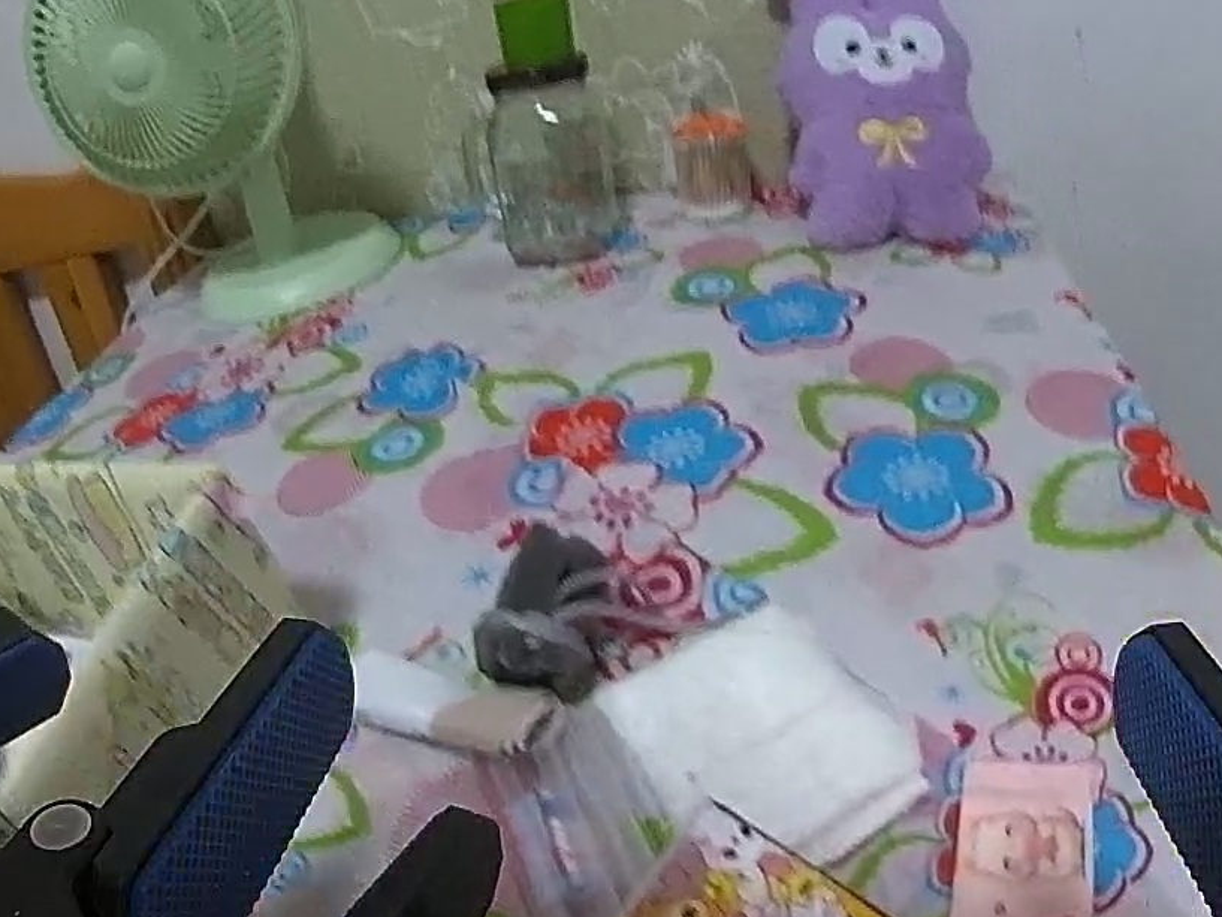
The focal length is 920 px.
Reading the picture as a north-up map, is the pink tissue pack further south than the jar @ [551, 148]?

Yes.

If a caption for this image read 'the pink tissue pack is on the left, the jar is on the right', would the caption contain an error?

Yes.

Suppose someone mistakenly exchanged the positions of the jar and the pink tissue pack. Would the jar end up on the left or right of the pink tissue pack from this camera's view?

Right.

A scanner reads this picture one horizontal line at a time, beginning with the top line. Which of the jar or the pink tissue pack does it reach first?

The jar.

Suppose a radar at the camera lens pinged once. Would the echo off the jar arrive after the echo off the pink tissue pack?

Yes.

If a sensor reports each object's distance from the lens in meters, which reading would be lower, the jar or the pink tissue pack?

The pink tissue pack.

